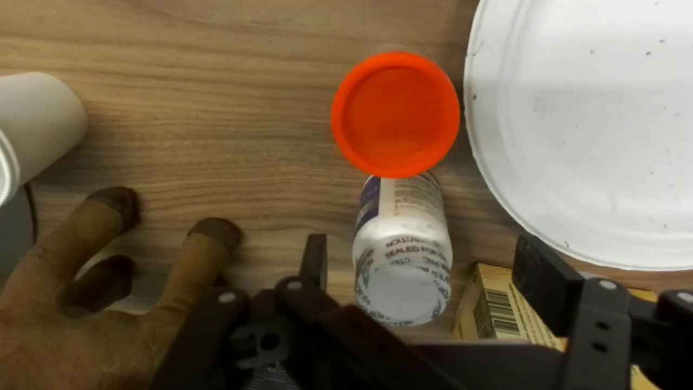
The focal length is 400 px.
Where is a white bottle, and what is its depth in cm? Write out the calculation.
Location: (403, 248)
Edges: (352, 253), (451, 246)
Size in pixels = √((451 - 352)² + (253 - 246)²) = 99 px
Physical size ≈ 4.1 cm
Depth = focal length × physical size / size in pixels = 400 × 4.1 / 99 = 16.6 cm
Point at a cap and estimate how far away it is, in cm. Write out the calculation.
Location: (396, 104)
Edges: (331, 115), (459, 115)
Size in pixels = 459 - 331 = 128 px
Physical size ≈ 5.0 cm
Depth = focal length × physical size / size in pixels = 400 × 5.0 / 128 = 15.6 cm
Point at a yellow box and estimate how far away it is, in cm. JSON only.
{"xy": [496, 316], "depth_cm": 21.1}
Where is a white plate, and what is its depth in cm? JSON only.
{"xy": [578, 71], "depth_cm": 19.0}
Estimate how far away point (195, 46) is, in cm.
20.6
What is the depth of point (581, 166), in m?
0.21
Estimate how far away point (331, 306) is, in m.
0.10
